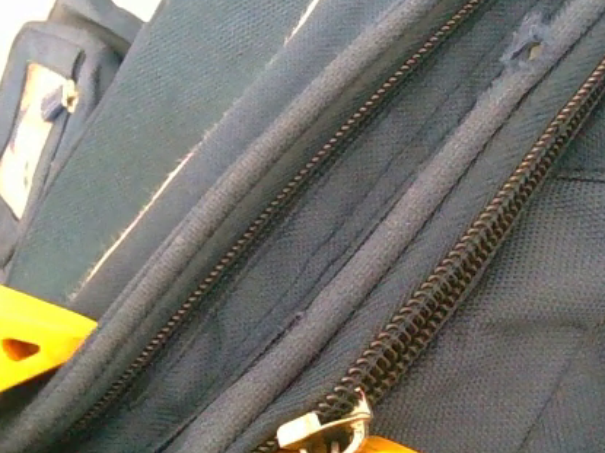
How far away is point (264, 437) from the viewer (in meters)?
0.089

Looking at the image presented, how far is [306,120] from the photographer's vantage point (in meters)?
0.099

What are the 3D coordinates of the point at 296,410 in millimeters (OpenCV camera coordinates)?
(-1, 29, 88)

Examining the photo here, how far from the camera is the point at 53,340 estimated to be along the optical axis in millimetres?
114

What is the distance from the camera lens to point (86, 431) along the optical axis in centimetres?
11.7

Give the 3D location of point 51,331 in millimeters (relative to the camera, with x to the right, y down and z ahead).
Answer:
(-49, 21, 114)

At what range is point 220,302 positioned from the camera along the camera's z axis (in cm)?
10.9

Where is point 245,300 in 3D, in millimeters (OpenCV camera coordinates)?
(-11, 14, 109)

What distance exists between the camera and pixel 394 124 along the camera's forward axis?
10.4 centimetres

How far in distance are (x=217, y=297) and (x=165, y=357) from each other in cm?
1.6

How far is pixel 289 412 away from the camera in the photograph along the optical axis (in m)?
0.089

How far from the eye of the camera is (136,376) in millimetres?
112

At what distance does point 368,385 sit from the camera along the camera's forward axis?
8.9cm
